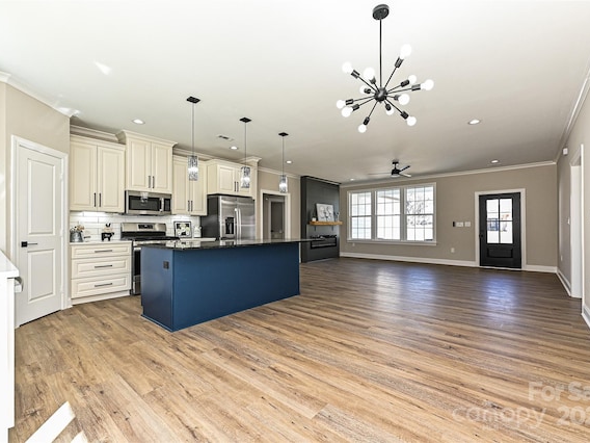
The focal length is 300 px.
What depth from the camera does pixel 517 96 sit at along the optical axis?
3.43 meters

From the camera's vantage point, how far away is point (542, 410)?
1752mm

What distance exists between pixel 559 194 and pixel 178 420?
7779 millimetres

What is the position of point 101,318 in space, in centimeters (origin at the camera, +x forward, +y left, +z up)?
(365, 232, -117)

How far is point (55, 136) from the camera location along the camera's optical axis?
395cm

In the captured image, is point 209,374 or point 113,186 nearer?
point 209,374

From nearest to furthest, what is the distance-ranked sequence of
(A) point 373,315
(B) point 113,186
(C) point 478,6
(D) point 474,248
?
(C) point 478,6 < (A) point 373,315 < (B) point 113,186 < (D) point 474,248

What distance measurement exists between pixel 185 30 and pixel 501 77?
306 centimetres

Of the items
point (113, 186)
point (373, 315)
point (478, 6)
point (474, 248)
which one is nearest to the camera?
point (478, 6)

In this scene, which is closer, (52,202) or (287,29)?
(287,29)

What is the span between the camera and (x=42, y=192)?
3.74 meters

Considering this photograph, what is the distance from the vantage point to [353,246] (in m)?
10.3

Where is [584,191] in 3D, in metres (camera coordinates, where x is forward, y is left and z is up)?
(3.30, -3.30, 0.34)

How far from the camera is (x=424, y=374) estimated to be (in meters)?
2.19

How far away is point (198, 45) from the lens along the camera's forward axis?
256 cm

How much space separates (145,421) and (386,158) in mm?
6193

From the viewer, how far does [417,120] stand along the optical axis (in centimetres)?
422

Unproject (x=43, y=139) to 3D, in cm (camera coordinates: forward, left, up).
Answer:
(374, 308, 100)

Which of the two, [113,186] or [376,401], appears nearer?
[376,401]

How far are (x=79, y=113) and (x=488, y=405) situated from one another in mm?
5362

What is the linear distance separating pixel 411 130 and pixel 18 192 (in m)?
5.23

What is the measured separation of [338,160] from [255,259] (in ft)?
12.2

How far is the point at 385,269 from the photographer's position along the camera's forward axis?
735 cm
